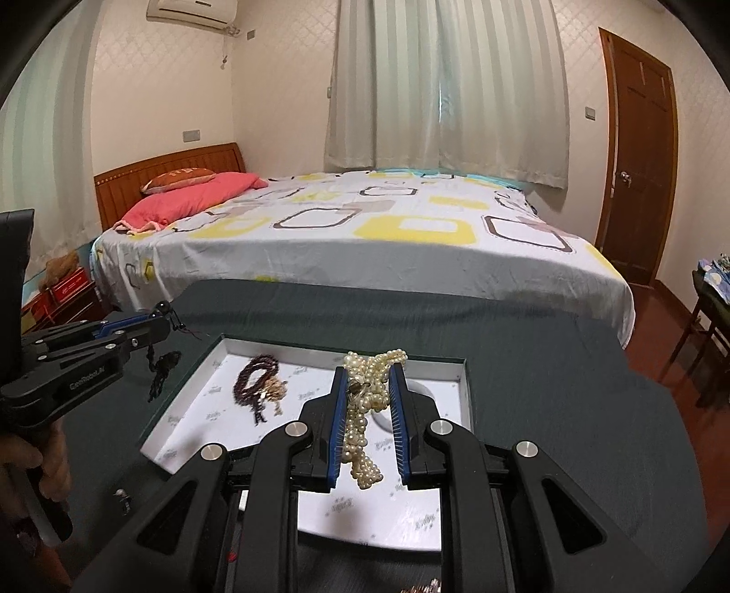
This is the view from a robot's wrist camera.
From the camera, how far is pixel [253, 113]? Roughly is fine. Reply in plain English.

That's 181 cm.

Need to know the nearer one: pixel [238, 472] or pixel [295, 212]. Reply in plain English.

Should be pixel [238, 472].

Would pixel [422, 520] be farther from the viewpoint than pixel [412, 256]?

No

Checking: how far is pixel [260, 398] from my camera right now? Roughly is fine. Reply in plain English.

Approximately 30 cm.

What's the depth of pixel [223, 347] in this frame? Roughly is fine. Reply in plain English.

Estimated at 36 cm.

Please give distance of pixel [260, 398] from pixel [223, 347]. Roughly is fine. Reply in plain English.

Estimated: 11 cm.

